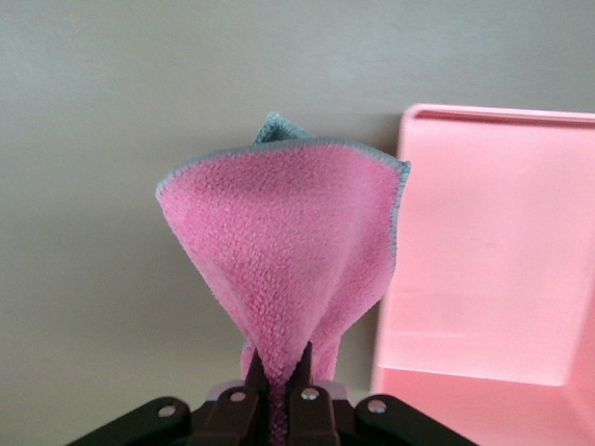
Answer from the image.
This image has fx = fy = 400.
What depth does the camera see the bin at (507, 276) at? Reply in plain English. The z-distance from the camera to the bin at (507, 276) is 43.4 cm.
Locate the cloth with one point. (287, 264)
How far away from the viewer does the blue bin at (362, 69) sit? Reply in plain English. No blue bin in view, so I can't say.
